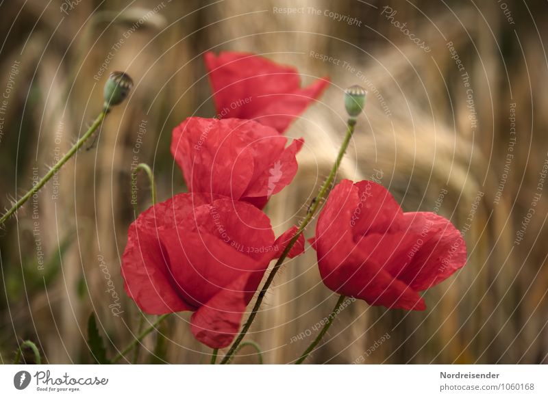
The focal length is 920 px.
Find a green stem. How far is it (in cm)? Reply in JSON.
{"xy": [294, 239], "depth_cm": 36.1}
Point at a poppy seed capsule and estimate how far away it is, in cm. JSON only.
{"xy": [117, 88], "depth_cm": 37.7}
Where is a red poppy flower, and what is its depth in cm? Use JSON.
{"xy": [200, 260], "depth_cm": 36.4}
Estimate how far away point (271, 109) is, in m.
0.456
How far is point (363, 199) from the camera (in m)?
0.385
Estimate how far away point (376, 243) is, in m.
0.374
